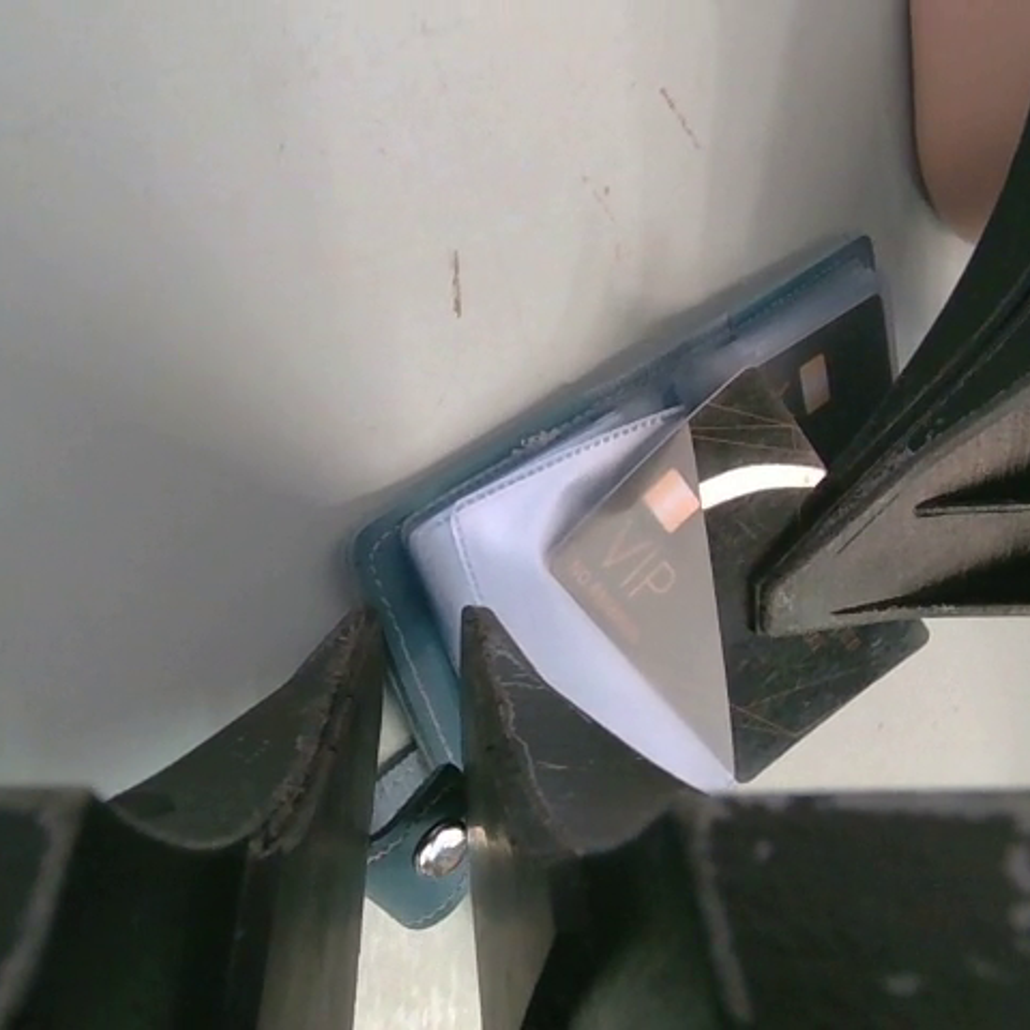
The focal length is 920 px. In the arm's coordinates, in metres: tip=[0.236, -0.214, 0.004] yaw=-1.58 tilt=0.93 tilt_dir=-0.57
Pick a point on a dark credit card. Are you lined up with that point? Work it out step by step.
Dark credit card: pixel (679, 582)
Spot straight below the gripper: (409, 627)
Error right in the image ≈ 0.059 m
Error up in the image ≈ 0.002 m
Image right, in the arm's axes = (cos(yaw), sin(yaw)) = (cos(-1.58), sin(-1.58)) = (-0.009, -1.000)
Image up, in the arm's axes = (-sin(yaw), cos(yaw)) = (1.000, -0.009)
Move = error right × image right + error up × image up = 0.059 × (-0.009, -1.000) + 0.002 × (1.000, -0.009) = (0.001, -0.059) m
Goal = tip + move = (0.236, -0.214) + (0.001, -0.059) = (0.237, -0.273) m
Distance to move = √(0.001² + (-0.059)²) = 0.059 m
Lined up (within 0.02 m)? 0.059 ≥ 0.02, so no
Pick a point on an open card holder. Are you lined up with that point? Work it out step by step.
Open card holder: pixel (483, 567)
Spot straight below the gripper: (409, 627)
Error right in the image ≈ 0.014 m
Error up in the image ≈ 0.009 m
Image right, in the arm's axes = (cos(yaw), sin(yaw)) = (cos(-1.58), sin(-1.58)) = (-0.009, -1.000)
Image up, in the arm's axes = (-sin(yaw), cos(yaw)) = (1.000, -0.009)
Move = error right × image right + error up × image up = 0.014 × (-0.009, -1.000) + 0.009 × (1.000, -0.009) = (0.009, -0.014) m
Goal = tip + move = (0.236, -0.214) + (0.009, -0.014) = (0.245, -0.228) m
Distance to move = √(0.009² + (-0.014)²) = 0.017 m
Lined up (within 0.02 m)? 0.017 < 0.02, so yes
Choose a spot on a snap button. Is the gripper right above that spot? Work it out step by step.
Snap button: pixel (436, 852)
Spot straight below the gripper: (409, 627)
Error right in the image ≈ 0.005 m
Error up in the image ≈ -0.041 m
Image right, in the arm's axes = (cos(yaw), sin(yaw)) = (cos(-1.58), sin(-1.58)) = (-0.009, -1.000)
Image up, in the arm's axes = (-sin(yaw), cos(yaw)) = (1.000, -0.009)
Move = error right × image right + error up × image up = 0.005 × (-0.009, -1.000) + (-0.041) × (1.000, -0.009) = (-0.041, -0.005) m
Goal = tip + move = (0.236, -0.214) + (-0.041, -0.005) = (0.195, -0.219) m
Distance to move = √((-0.041)² + (-0.005)²) = 0.041 m
Lined up (within 0.02 m)? 0.041 ≥ 0.02, so no
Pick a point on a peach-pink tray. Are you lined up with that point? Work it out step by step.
Peach-pink tray: pixel (992, 110)
Spot straight below the gripper: (409, 627)
Error right in the image ≈ 0.156 m
Error up in the image ≈ 0.102 m
Image right, in the arm's axes = (cos(yaw), sin(yaw)) = (cos(-1.58), sin(-1.58)) = (-0.009, -1.000)
Image up, in the arm's axes = (-sin(yaw), cos(yaw)) = (1.000, -0.009)
Move = error right × image right + error up × image up = 0.156 × (-0.009, -1.000) + 0.102 × (1.000, -0.009) = (0.101, -0.157) m
Goal = tip + move = (0.236, -0.214) + (0.101, -0.157) = (0.337, -0.371) m
Distance to move = √(0.101² + (-0.157)²) = 0.187 m
Lined up (within 0.02 m)? 0.187 ≥ 0.02, so no
